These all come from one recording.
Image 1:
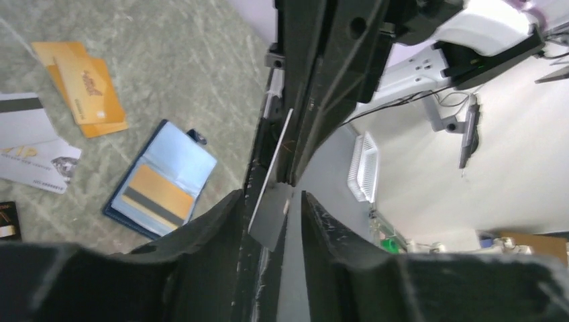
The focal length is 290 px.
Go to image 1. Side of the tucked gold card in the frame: left.
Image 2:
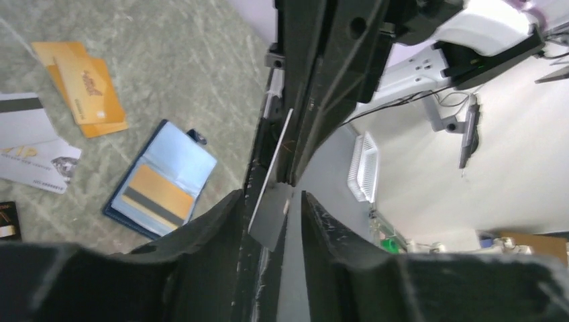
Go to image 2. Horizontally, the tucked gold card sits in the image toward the left.
